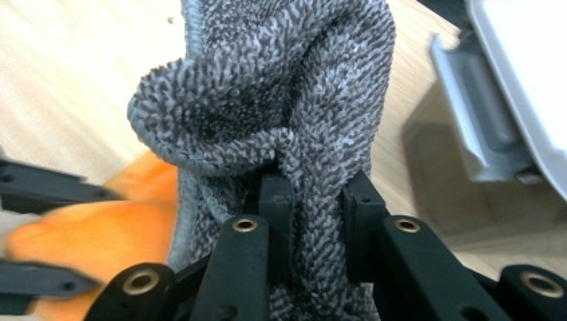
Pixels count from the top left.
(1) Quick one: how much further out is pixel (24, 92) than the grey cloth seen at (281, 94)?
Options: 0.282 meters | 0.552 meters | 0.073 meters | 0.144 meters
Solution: 0.144 meters
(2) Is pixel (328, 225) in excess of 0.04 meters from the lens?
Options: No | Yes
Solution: Yes
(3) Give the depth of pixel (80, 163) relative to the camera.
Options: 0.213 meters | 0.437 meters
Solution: 0.213 meters
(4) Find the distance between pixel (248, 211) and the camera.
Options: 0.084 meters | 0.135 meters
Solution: 0.084 meters
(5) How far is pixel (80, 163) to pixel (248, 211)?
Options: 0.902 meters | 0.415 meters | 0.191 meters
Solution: 0.191 meters
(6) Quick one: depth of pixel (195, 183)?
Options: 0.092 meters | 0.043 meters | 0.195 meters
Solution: 0.092 meters
